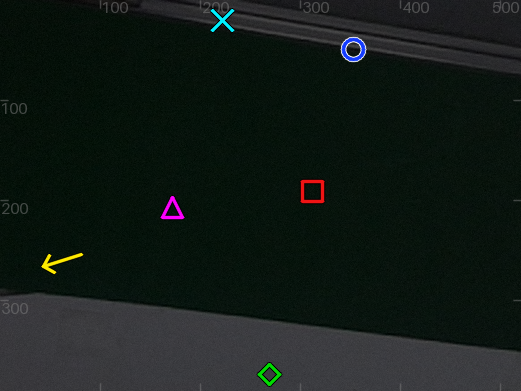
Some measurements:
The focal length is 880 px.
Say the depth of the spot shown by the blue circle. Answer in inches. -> 12.8
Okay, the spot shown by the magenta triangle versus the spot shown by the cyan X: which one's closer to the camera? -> spot shown by the cyan X
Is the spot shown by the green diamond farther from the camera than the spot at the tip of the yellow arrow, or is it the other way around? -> spot shown by the green diamond
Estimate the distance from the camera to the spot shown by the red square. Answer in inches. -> 14.5
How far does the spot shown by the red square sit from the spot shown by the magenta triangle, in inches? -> 2.3
